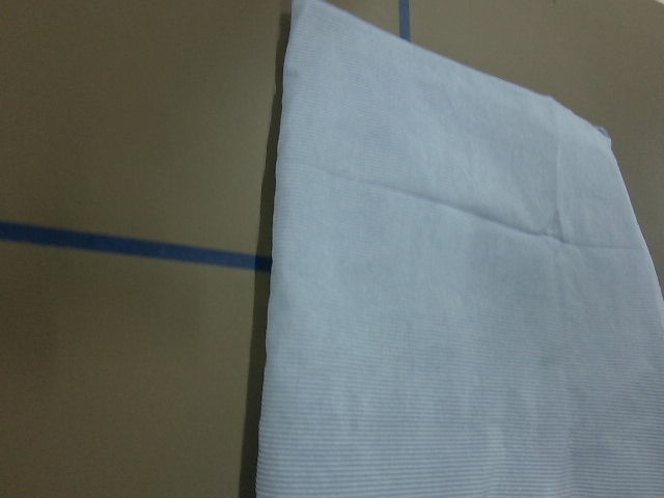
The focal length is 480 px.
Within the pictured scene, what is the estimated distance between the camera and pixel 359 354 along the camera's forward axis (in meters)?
0.296

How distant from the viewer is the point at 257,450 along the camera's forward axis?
26.0 centimetres

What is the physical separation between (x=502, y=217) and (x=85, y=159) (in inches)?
11.52

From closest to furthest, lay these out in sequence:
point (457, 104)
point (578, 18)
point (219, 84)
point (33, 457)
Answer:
point (33, 457) → point (219, 84) → point (457, 104) → point (578, 18)

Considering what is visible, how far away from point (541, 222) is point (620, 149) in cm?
14.9

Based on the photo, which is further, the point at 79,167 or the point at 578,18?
the point at 578,18

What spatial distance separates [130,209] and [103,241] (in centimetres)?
2.3

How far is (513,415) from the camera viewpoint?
32.4 centimetres

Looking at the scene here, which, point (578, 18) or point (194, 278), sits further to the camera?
point (578, 18)

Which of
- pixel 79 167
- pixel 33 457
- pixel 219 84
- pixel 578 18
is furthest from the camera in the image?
pixel 578 18

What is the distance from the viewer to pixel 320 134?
32.7cm

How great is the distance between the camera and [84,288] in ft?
0.805

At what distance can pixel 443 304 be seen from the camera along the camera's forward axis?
1.088ft

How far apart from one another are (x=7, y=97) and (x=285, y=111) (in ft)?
0.510

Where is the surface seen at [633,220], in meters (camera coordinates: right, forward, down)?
(0.278, 0.444, -0.029)

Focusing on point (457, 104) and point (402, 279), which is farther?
point (457, 104)

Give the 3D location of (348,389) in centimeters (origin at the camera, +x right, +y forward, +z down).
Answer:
(0.9, 28.8, 8.2)

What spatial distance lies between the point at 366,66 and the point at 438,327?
196 millimetres

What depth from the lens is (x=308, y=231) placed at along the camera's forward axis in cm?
30.4

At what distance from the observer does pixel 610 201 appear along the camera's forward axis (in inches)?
17.24

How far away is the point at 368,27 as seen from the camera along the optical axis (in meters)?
0.366

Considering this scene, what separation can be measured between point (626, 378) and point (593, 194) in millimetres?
160

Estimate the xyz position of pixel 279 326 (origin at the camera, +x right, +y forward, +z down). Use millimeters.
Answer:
(-30, 278, 43)
